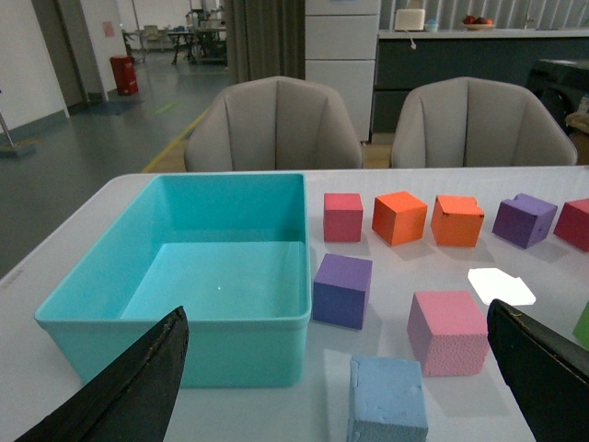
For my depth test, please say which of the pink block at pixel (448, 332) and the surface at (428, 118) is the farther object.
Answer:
the surface at (428, 118)
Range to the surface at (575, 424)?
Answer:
roughly 7.3 centimeters
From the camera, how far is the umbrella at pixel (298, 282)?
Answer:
not in frame
